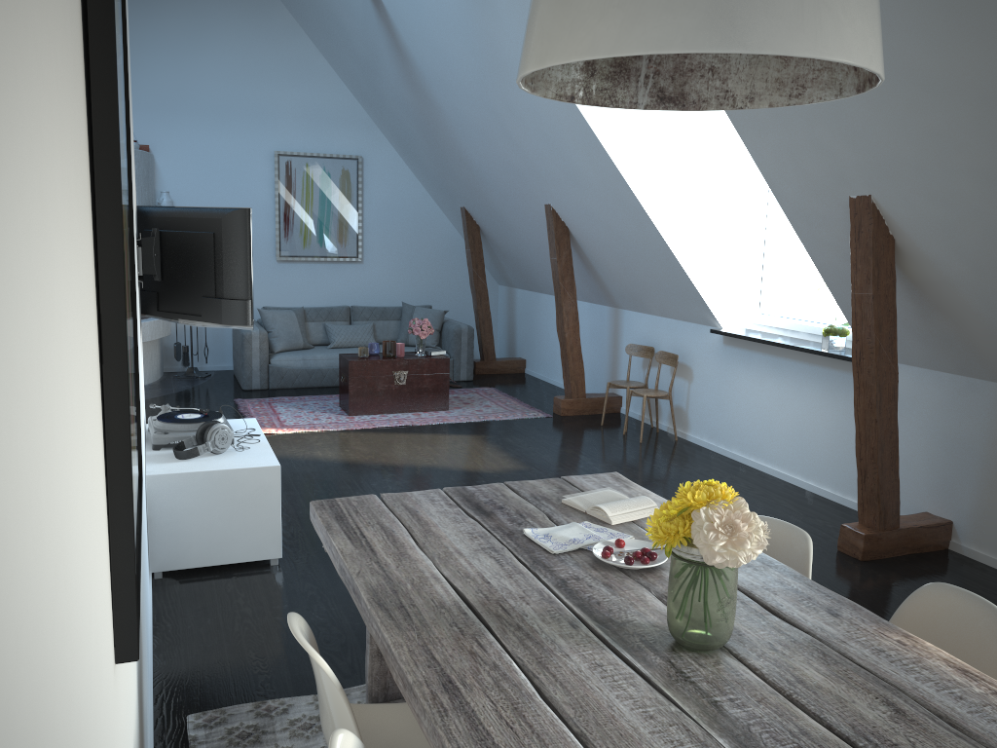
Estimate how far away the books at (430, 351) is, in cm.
801.0
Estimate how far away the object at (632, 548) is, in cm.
233.1
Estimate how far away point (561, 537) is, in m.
2.48
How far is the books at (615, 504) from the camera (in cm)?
277.7
